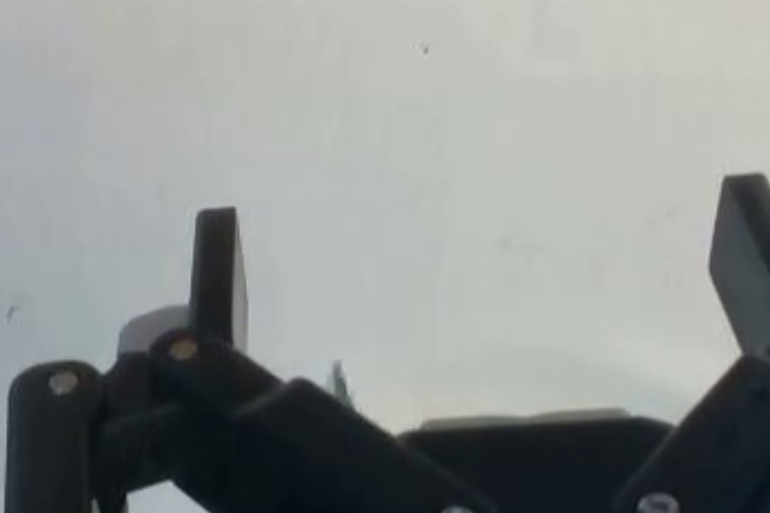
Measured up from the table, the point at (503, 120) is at 0.0 centimeters.
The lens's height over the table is 49.3 centimeters.
